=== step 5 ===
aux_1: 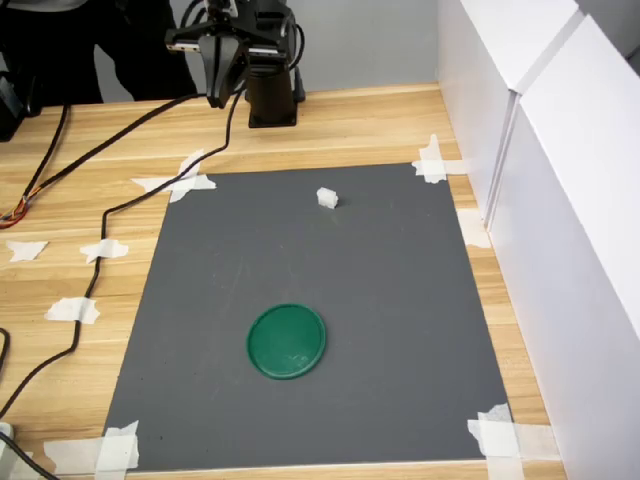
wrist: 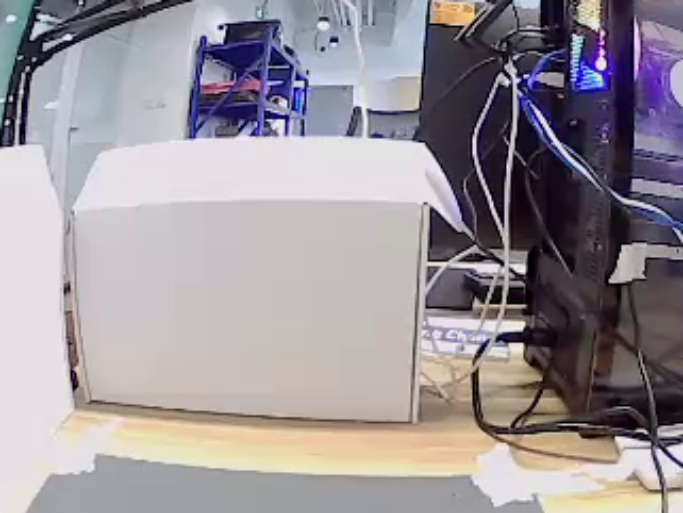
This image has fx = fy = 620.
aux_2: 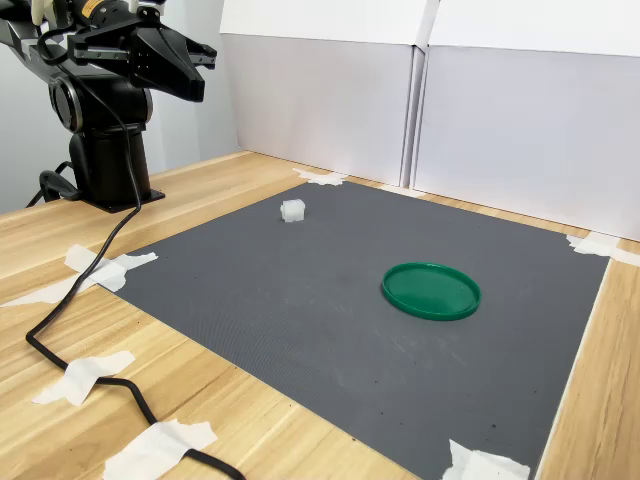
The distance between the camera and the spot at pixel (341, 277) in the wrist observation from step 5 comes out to 489 millimetres.
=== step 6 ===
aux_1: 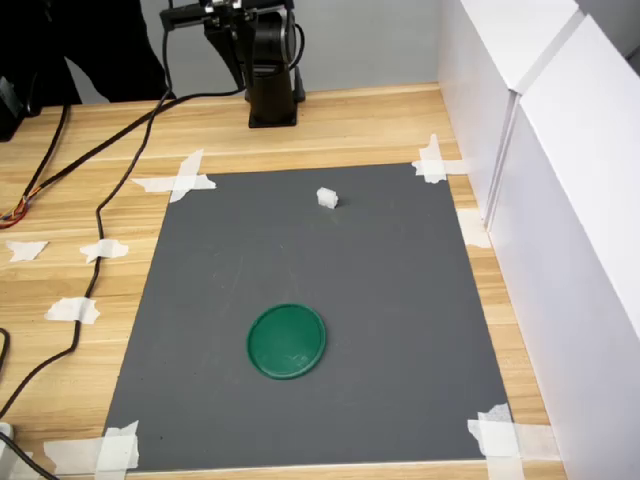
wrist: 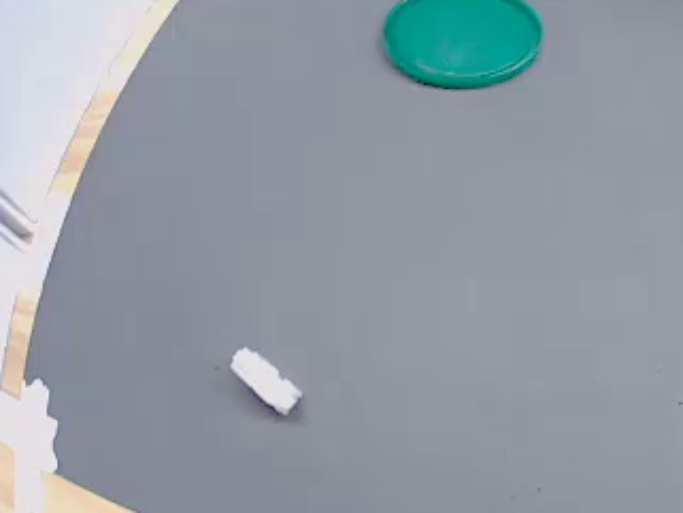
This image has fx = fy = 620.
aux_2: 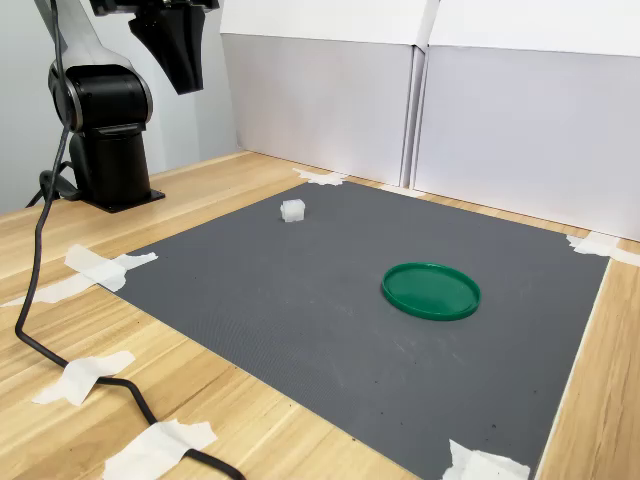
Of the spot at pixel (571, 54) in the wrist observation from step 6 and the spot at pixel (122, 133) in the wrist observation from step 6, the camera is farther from the spot at pixel (122, 133) in the wrist observation from step 6.
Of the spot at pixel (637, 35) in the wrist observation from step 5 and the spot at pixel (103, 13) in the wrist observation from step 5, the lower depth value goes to the spot at pixel (637, 35) in the wrist observation from step 5.
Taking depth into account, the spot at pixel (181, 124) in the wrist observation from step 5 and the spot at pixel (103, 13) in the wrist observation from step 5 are 4239 millimetres apart.
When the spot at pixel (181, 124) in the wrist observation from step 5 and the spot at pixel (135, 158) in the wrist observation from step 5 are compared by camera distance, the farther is the spot at pixel (181, 124) in the wrist observation from step 5.
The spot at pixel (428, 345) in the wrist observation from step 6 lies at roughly 238 millimetres from the camera.
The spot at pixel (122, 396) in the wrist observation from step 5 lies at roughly 534 millimetres from the camera.
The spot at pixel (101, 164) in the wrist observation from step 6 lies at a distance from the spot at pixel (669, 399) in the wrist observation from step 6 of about 325 millimetres.
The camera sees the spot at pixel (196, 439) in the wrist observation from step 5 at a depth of 474 millimetres.
